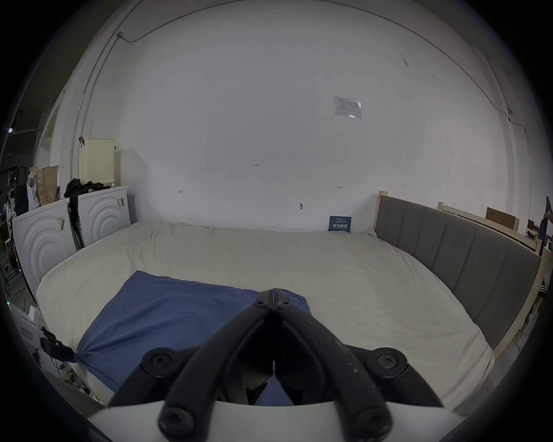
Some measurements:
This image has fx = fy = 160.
Prompt: How far does the point at (190, 212) lie from the point of view of this shot? A rough figure will do.
Response: 1.2 meters

Prompt: For this photo, is the point at (196, 149) or the point at (327, 254) closer to the camera?
Response: the point at (327, 254)

Prompt: Range to the point at (271, 103)? A rough figure will do.
Response: 1.0 meters

Prompt: Measure the straight-line distance from the point at (271, 103) to the point at (186, 206). A rough figure will do.
Response: 1.1 meters

Prompt: what's the real distance the point at (196, 149) to the point at (163, 190)
A rough figure will do.
Response: 0.5 meters

Prompt: What is the depth value of the point at (160, 196)? A rough figure will do.
Response: 1.2 meters

Prompt: So how far is the point at (190, 212) from the point at (160, 196)? A rough figure will do.
Response: 0.4 meters

